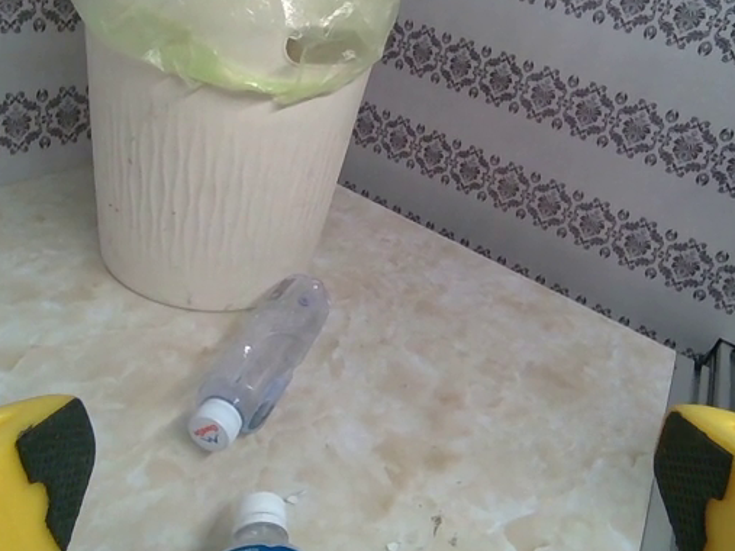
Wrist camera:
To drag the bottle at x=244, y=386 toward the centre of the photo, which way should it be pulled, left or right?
right
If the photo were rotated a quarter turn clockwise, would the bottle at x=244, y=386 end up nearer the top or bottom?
top
